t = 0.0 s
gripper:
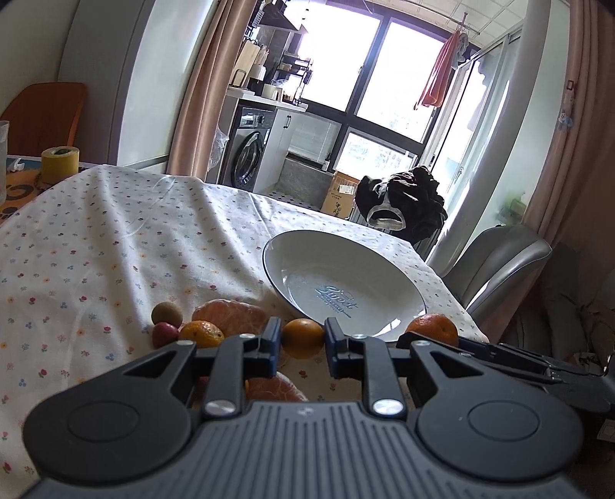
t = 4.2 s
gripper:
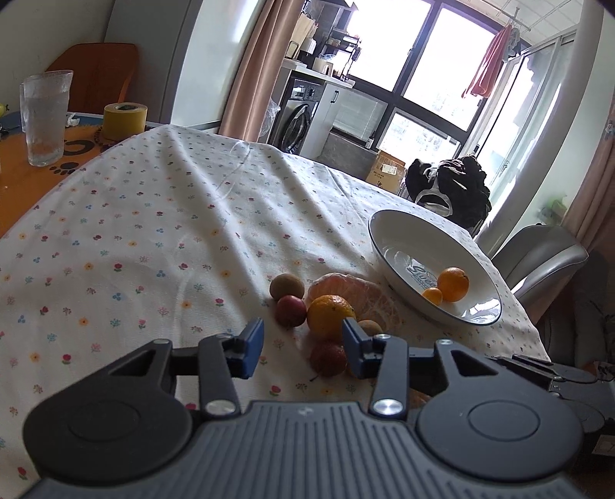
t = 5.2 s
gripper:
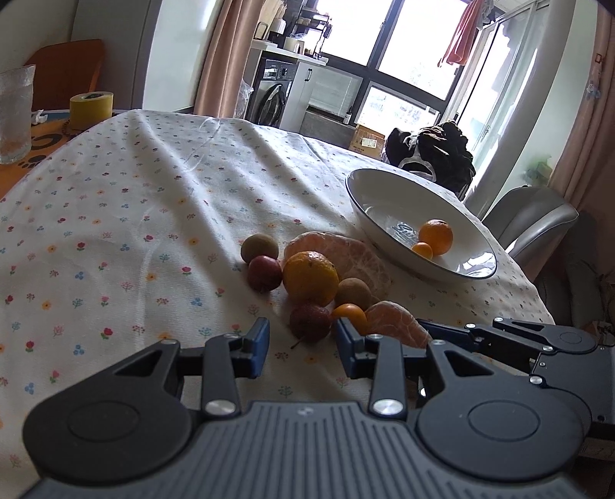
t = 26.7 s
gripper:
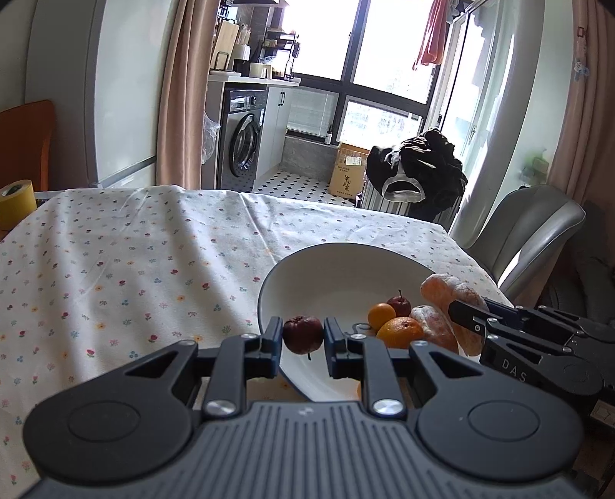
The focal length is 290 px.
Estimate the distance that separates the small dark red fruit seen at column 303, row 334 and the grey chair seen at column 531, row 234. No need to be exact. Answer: Around 43 inches.
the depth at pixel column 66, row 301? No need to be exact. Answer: Around 7 inches.
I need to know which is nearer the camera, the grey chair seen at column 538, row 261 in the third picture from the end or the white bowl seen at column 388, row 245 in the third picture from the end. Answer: The white bowl.
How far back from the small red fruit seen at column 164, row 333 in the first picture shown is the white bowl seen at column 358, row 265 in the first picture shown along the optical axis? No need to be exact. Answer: Around 8 inches.
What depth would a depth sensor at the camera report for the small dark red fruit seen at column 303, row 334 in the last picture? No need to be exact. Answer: Around 5 inches.
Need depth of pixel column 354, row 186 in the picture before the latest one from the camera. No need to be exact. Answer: Around 13 inches.
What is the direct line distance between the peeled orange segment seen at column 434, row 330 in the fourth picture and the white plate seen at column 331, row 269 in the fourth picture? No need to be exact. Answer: Around 5 inches.
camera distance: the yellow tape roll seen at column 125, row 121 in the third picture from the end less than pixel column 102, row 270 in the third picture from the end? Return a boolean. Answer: False
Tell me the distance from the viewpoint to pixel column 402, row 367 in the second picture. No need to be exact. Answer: Around 3 inches.
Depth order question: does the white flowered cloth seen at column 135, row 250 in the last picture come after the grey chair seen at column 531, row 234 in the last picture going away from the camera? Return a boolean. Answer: False
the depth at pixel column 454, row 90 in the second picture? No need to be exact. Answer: Around 83 inches.
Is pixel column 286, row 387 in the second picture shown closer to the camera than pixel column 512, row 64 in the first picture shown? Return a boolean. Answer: True
